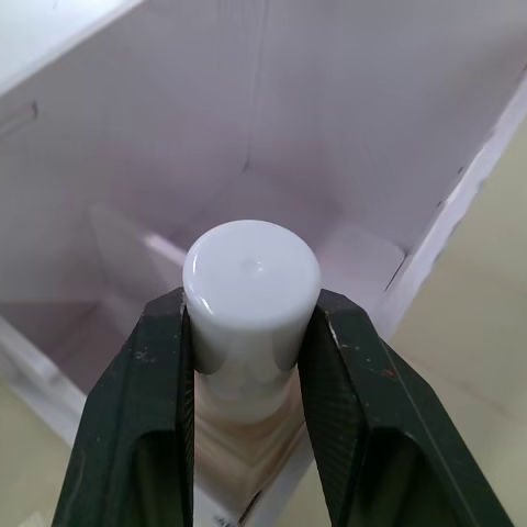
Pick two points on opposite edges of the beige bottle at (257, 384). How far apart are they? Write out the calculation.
Actual size ~ 5.9 cm
Edge pixels: (248, 221), (264, 485)
Size in pixels = sqrt((264 - 248)**2 + (485 - 221)**2) = 264 px
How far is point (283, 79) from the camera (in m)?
0.205
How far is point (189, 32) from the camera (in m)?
0.161
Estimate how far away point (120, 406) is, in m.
0.061
